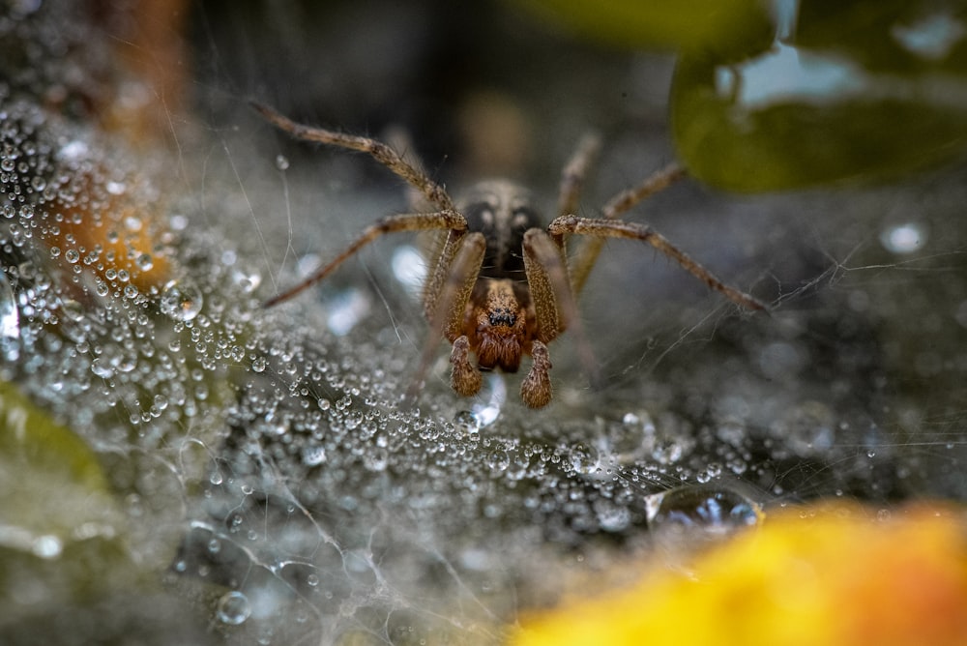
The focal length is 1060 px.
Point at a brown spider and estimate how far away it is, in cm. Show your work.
Position in the image: (492, 262)
Opposite edges: (252, 103), (763, 308)
Apparent size = √((763 - 252)² + (308 - 103)²) = 551 px
Actual size ≈ 2.8 cm
Depth = focal length · actual size / apparent size = 1060 · 2.8 / 551 = 5.4 cm
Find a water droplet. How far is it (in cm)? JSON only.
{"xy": [701, 510], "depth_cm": 4.3}
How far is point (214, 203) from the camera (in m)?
0.060
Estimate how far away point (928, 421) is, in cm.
4.7
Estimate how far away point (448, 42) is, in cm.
6.4
